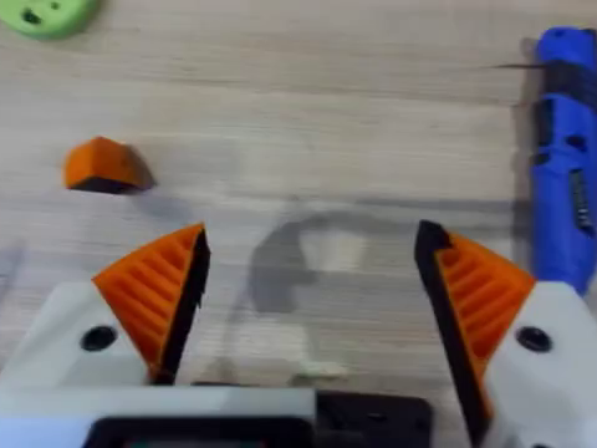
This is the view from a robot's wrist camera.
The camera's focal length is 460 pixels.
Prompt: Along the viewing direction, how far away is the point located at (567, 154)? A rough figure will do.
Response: 33cm

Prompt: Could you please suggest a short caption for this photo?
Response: Gripper above a pale tabletop

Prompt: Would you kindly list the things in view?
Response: There are two orange and black gripper fingers, a small orange block, a blue tool-like object and part of a green rounded object on a pale surface.

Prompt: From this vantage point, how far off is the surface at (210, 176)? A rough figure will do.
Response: 38cm

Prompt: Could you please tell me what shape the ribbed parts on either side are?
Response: Roughly triangular

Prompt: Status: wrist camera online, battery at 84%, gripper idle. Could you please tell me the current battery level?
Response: 84%

